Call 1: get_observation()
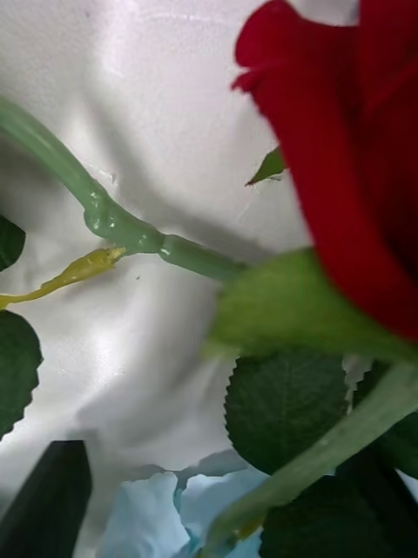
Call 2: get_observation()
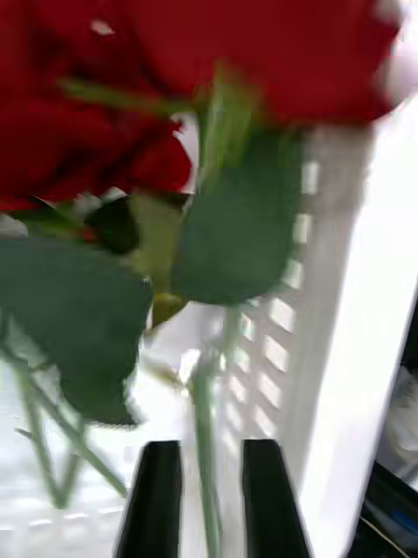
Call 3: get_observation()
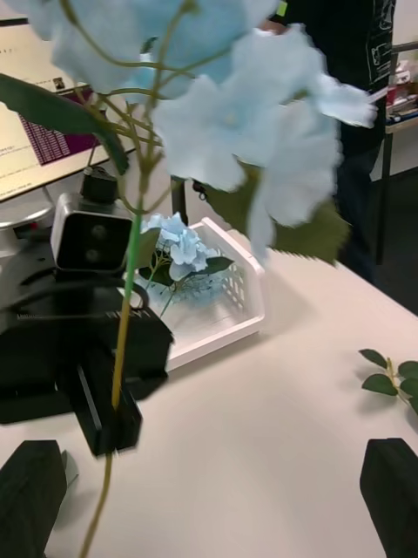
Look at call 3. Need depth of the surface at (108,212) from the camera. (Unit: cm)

19.2 cm

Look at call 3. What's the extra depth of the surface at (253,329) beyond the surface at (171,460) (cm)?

12.6 cm

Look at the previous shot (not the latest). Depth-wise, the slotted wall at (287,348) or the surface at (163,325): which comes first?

the slotted wall at (287,348)

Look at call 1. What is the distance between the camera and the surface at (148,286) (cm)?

7.6 cm

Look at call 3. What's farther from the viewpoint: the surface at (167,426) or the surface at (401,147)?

the surface at (401,147)

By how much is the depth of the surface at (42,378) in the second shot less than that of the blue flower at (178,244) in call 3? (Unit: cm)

36.1 cm

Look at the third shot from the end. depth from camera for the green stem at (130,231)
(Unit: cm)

6.4 cm

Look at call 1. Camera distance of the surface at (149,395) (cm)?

9.7 cm

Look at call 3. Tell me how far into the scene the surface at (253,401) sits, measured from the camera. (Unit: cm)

49.2 cm

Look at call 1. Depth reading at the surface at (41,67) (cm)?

5.3 cm

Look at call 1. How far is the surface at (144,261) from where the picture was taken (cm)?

7.2 cm

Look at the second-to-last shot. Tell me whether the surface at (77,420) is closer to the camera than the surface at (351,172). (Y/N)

N

